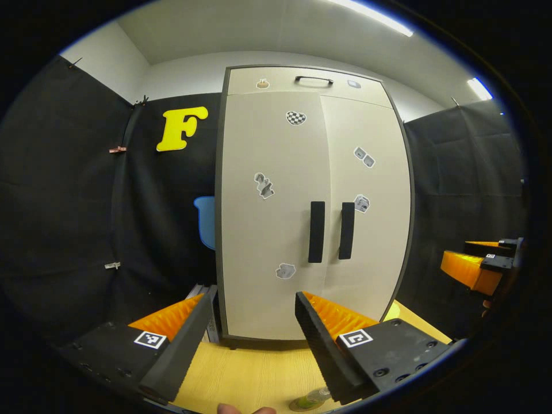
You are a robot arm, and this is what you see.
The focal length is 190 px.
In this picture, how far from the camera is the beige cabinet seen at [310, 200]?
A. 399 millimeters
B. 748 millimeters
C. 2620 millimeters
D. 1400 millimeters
A
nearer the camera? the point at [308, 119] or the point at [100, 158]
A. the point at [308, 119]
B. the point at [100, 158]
A
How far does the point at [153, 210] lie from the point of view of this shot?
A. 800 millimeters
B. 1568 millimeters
A
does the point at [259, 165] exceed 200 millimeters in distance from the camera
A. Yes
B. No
A
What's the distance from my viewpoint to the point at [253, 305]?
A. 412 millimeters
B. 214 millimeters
A
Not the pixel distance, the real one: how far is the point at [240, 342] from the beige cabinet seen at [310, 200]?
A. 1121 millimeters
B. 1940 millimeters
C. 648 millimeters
C
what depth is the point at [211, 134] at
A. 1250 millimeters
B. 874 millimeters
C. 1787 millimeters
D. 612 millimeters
B
